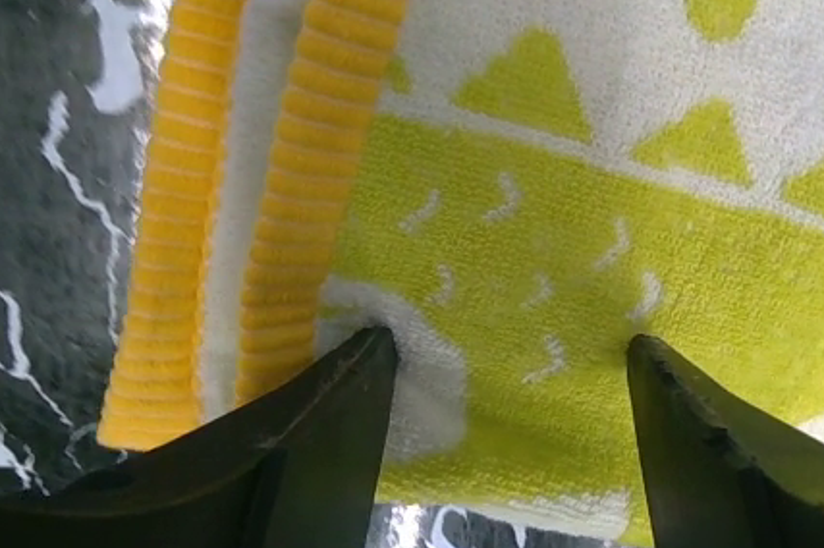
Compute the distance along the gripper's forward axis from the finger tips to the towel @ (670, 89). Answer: Close to 0.028 m.
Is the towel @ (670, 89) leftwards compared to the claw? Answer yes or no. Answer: No.
